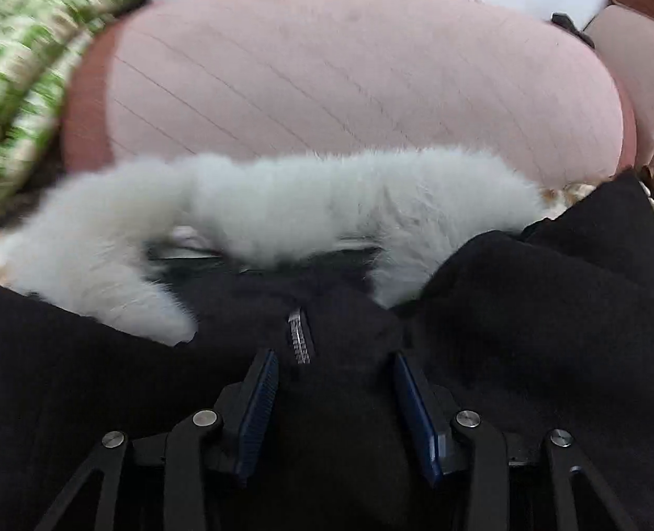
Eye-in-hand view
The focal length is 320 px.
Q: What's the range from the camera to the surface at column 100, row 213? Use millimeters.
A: 123 mm
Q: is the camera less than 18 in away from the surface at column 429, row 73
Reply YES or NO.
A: YES
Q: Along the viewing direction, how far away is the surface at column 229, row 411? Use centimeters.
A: 8.2 cm
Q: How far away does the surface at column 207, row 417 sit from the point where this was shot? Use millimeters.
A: 76 mm
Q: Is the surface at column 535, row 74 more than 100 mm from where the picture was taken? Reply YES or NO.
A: YES
